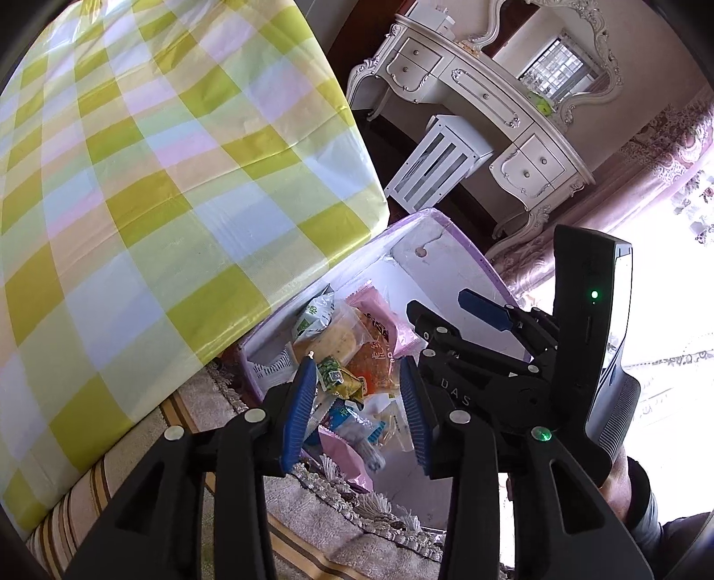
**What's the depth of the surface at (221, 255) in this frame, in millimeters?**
The depth is 162 mm.

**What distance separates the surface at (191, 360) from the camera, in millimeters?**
Estimated at 130 mm.

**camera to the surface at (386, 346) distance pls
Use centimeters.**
Approximately 28.2 cm.

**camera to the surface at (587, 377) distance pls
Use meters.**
The camera is 0.079 m from the surface at (587, 377).

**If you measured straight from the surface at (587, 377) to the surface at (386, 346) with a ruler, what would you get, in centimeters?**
21.4 cm

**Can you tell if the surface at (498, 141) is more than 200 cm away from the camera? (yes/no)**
No.

